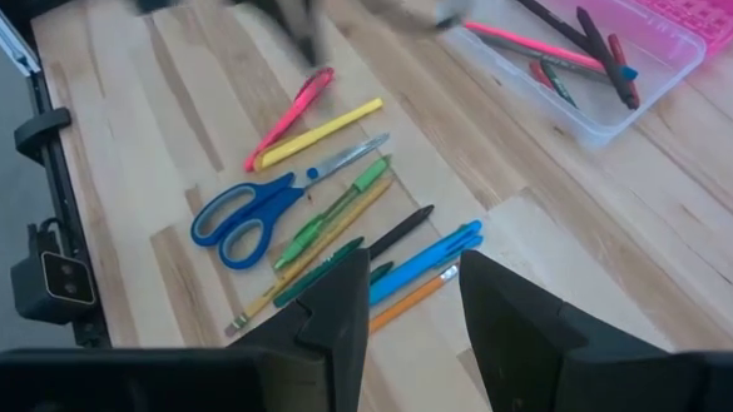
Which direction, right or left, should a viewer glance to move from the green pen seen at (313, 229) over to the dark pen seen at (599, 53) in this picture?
Right
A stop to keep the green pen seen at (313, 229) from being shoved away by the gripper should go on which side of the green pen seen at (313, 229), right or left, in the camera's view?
Left
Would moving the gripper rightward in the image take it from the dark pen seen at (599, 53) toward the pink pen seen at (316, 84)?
No
